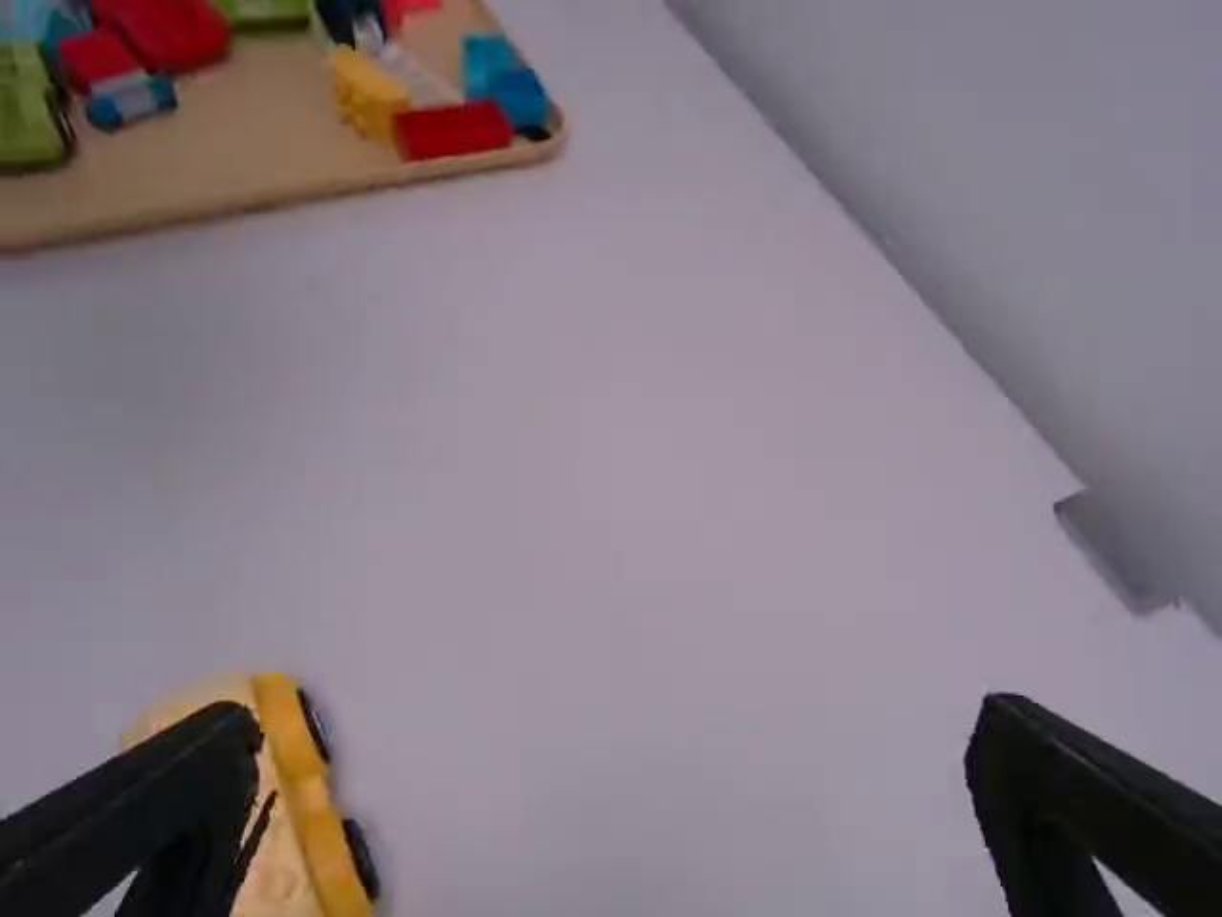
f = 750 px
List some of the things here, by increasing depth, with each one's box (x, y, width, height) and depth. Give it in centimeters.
- yellow toy car: [124, 674, 256, 243], 22.5 cm
- red toy block: [57, 29, 86, 67], 42.2 cm
- red toy car: [57, 27, 121, 105], 42.5 cm
- yellow toy block: [330, 46, 82, 97], 43.8 cm
- wooden tray: [0, 0, 565, 252], 45.0 cm
- red toy block: [393, 101, 121, 59], 45.1 cm
- blue toy block: [491, 67, 59, 63], 46.9 cm
- blue toy block: [464, 34, 55, 67], 49.2 cm

